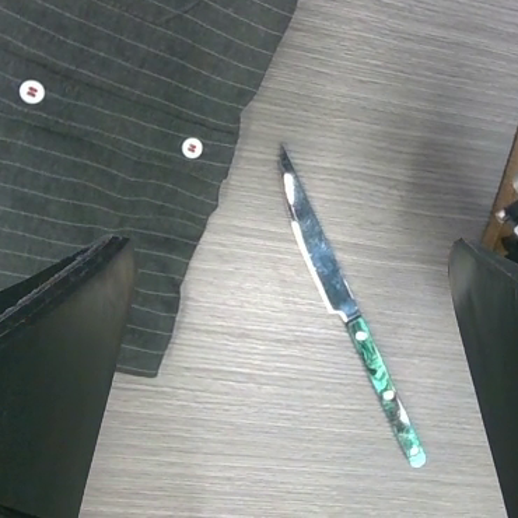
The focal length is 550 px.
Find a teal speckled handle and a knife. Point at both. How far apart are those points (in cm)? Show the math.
Teal speckled handle: pixel (409, 441), depth ≈ 37.5 cm
Knife: pixel (319, 255), depth ≈ 35.6 cm
Offset in the image plane ≈ 14.5 cm
Depth offset = 37.5 - 35.6 = 1.9 cm
Distance = sqrt(offset in the image plane^2 + depth offset^2) = sqrt(14.5^2 + 1.9^2) = 14.6 cm
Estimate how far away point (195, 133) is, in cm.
30.6
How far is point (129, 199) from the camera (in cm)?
30.9
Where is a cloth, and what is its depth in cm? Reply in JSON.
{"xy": [42, 118], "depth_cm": 27.7}
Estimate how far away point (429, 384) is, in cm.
37.6
